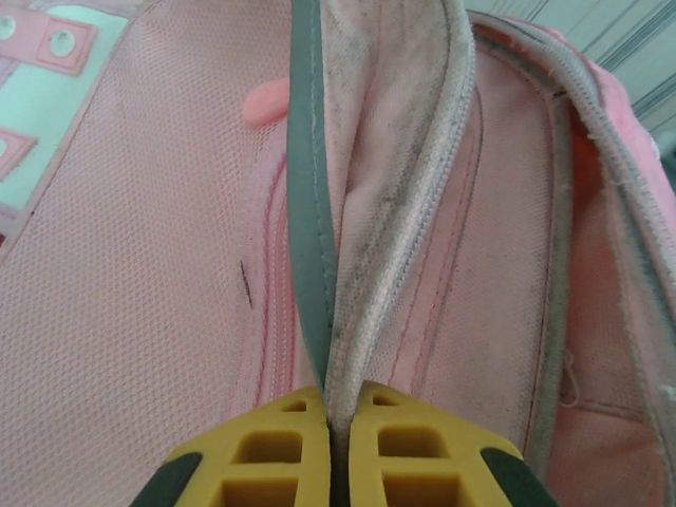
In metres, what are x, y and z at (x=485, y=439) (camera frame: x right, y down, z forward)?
(0.024, 0.030, 0.066)

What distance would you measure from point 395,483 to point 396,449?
14mm

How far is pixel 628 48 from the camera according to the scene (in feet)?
1.565

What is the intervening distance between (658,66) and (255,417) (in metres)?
0.613

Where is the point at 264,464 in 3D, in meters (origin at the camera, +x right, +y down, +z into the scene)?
(-0.010, 0.031, 0.061)

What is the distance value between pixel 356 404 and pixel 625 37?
1.910ft

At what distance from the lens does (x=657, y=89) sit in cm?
49.4

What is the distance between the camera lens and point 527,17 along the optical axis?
50.0 cm

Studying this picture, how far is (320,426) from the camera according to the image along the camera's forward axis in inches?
2.82

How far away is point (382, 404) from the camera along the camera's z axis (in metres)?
0.081

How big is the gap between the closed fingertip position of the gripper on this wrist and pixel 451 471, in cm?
3.8

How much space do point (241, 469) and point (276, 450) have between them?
0.046 ft

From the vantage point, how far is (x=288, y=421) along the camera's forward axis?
73mm

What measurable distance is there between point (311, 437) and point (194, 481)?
0.019m

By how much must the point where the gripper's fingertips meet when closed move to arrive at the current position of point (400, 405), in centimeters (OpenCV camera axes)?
(1.1, -0.6, -1.5)

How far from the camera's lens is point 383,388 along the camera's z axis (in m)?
0.086

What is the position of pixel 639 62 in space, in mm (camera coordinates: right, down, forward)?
(359, -224, 483)

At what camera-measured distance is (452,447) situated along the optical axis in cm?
6.4

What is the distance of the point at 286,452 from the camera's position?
0.238ft
